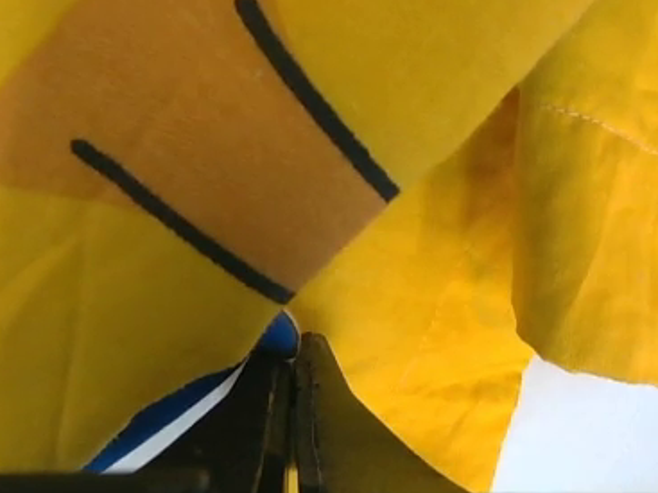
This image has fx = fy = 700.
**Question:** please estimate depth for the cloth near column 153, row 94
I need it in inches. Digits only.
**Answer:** 3.7

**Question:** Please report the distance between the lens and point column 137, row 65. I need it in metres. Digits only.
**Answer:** 0.093

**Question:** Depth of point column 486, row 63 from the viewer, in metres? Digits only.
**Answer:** 0.101

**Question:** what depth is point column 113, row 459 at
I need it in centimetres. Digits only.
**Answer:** 11.3

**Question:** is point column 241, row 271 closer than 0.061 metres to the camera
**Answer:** Nope.

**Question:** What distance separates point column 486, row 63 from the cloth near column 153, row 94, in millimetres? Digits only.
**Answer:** 47

